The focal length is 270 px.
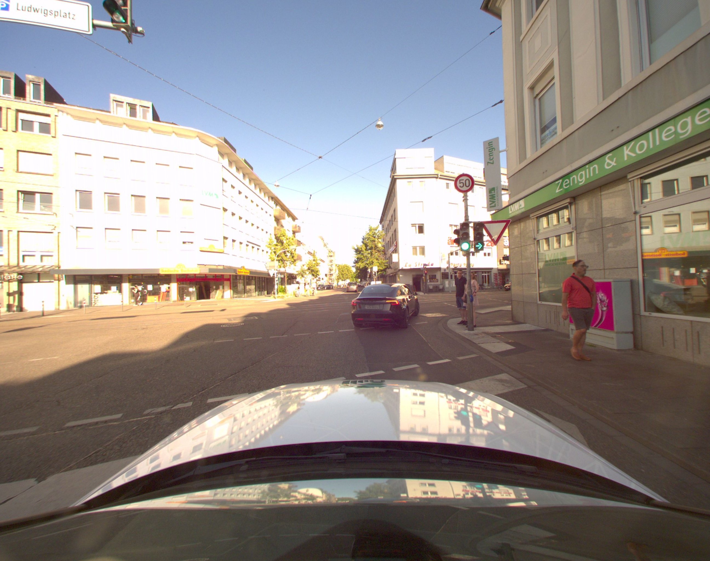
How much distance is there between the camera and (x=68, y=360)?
5380 mm

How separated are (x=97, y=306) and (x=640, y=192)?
1284 inches

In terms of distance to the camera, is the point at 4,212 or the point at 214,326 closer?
the point at 214,326

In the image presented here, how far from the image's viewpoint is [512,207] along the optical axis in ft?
25.9

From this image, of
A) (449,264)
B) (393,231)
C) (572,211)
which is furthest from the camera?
(393,231)

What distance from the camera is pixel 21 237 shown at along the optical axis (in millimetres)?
20838

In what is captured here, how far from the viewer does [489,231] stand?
25.4 ft

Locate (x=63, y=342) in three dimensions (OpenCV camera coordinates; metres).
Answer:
(-8.18, 1.74, 7.34)

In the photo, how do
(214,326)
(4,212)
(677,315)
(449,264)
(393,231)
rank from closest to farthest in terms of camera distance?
(677,315) < (214,326) < (4,212) < (449,264) < (393,231)

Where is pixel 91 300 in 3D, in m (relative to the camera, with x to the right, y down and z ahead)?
(-22.47, 1.75, 22.25)

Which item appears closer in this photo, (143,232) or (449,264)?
(143,232)

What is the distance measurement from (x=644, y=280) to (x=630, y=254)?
515mm

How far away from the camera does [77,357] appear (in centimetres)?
560

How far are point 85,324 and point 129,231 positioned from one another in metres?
16.3

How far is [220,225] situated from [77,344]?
22.7m

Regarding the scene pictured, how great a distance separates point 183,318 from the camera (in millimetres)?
12222

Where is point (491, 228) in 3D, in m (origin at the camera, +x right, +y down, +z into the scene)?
(3.83, -1.46, 7.72)

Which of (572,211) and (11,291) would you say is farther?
(11,291)

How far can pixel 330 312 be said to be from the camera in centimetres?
1270

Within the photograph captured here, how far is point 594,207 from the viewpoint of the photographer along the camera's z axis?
576 cm

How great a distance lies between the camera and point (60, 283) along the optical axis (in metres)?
21.6

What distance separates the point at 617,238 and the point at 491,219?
291 cm

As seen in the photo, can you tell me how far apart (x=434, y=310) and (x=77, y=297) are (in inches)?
1117
